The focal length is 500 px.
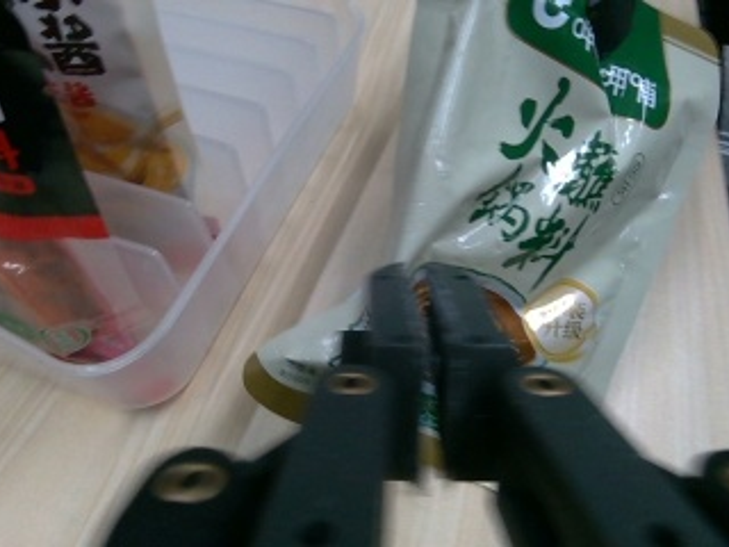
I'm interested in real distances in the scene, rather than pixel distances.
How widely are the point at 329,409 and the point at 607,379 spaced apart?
0.15 m

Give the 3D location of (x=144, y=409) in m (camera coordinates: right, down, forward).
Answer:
(-0.084, 0.052, 0.191)

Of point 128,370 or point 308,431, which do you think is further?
point 128,370

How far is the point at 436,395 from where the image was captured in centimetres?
8.4

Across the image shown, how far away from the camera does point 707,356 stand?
0.20 m

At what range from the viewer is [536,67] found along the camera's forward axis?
149 millimetres

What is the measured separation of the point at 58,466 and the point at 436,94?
18.1 centimetres

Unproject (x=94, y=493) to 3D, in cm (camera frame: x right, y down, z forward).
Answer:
(-9.4, 7.7, 17.3)

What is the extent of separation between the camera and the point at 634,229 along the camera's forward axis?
0.579 feet

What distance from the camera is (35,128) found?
0.11m

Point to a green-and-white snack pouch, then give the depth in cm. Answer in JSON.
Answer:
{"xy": [561, 172], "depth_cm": 15.8}

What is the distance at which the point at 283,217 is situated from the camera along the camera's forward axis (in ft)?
0.78

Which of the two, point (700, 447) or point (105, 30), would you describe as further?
point (700, 447)

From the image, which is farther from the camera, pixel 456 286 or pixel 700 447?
pixel 700 447

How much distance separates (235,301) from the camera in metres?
0.22

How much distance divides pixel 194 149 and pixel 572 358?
0.15 meters

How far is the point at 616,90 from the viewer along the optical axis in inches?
6.39

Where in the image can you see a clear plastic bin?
[267,160]

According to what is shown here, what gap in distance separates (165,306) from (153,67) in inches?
2.94
